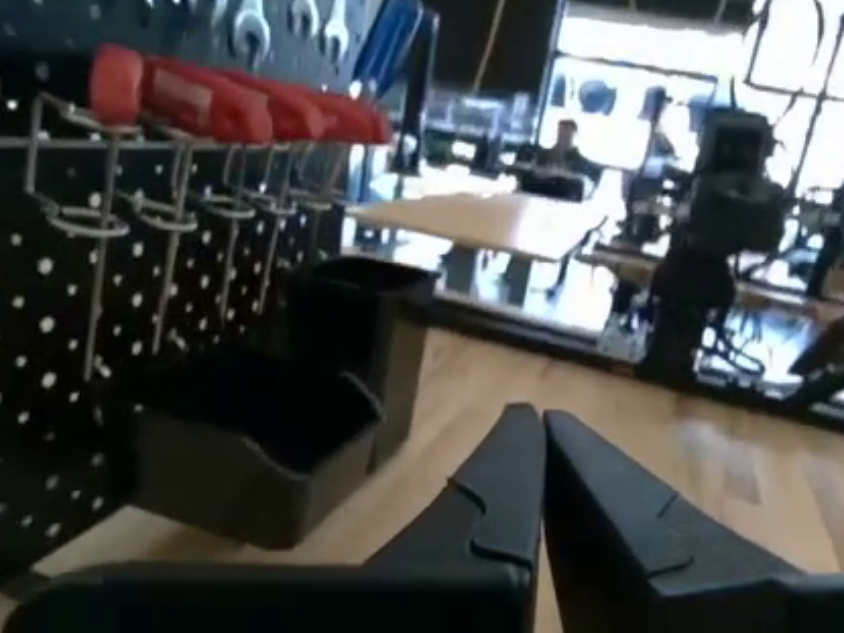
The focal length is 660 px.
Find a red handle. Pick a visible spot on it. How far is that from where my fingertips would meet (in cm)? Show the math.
Where the fingertips would meet: at (541, 440), depth: about 11.0 cm
Red handle: at (200, 98), depth: about 29.9 cm
Ahead = object depth - fingertip depth = 29.9 - 11.0 = 18.9 cm
Right of the fingertips: about -13.8 cm
Down from the fingertips: about -12.2 cm
Total distance = sqrt(ahead^2 + right^2 + down^2) = sqrt(18.9^2 + (-13.8)^2 + (-12.2)^2) = 26.4 cm
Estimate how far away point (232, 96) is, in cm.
30.5
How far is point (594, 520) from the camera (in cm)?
7.2
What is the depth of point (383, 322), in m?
0.42
